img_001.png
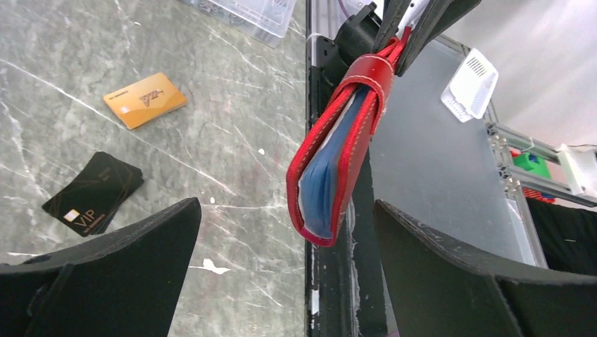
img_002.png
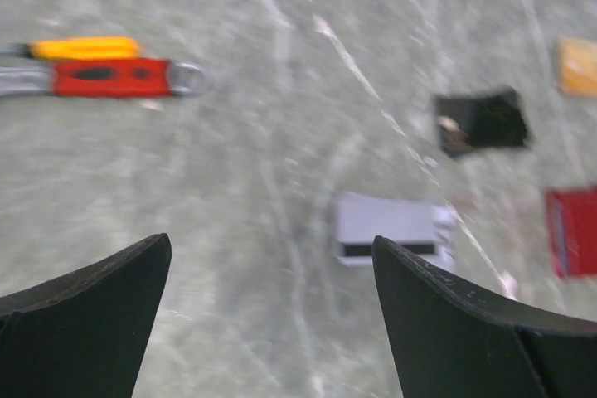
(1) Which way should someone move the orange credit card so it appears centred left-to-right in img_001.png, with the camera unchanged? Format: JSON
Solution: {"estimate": "right"}
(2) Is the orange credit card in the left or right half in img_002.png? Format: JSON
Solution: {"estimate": "right"}
